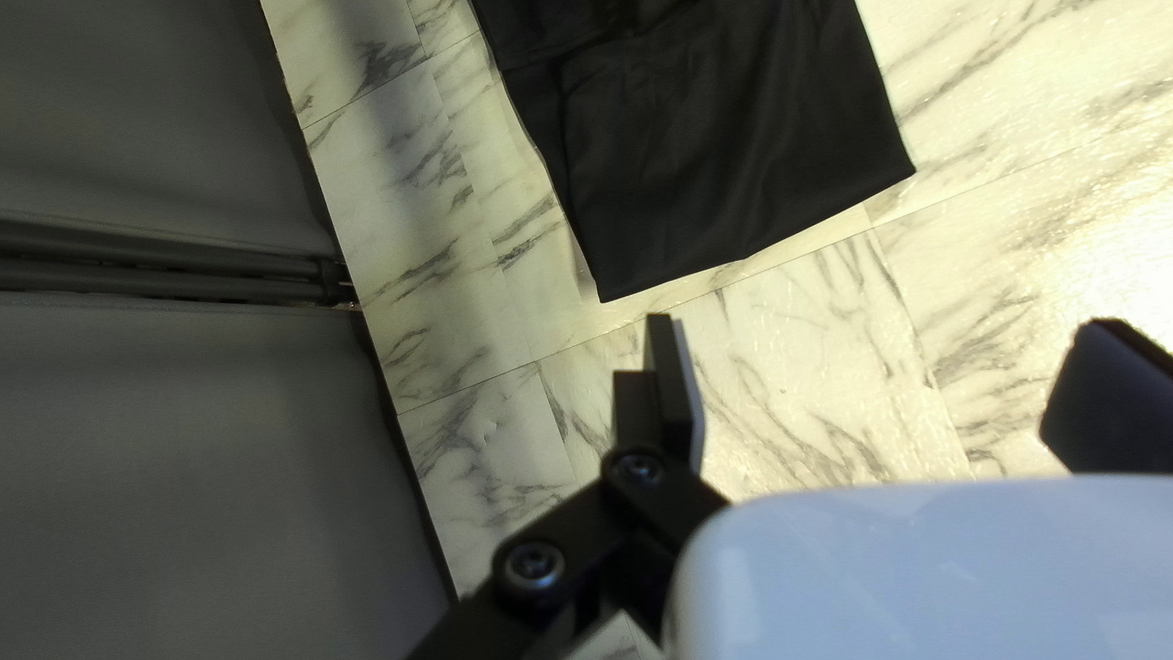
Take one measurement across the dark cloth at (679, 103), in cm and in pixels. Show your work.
True span ≈ 27.8 cm
Endpoints: (540, 153), (866, 37)
Span in the image = √((866 - 540)² + (153 - 37)²) = 346 px
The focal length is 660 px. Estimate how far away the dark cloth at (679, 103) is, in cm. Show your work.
Depth = focal length · true span / span in the image = 660 · 27.8 / 346 = 53.0 cm
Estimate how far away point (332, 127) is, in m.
0.667
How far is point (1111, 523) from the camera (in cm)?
7.2
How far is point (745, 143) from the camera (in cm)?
53.4
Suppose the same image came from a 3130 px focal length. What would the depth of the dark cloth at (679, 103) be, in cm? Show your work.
Depth = focal length · true span / span in the image = 3130 · 27.8 / 346 = 251.5 cm
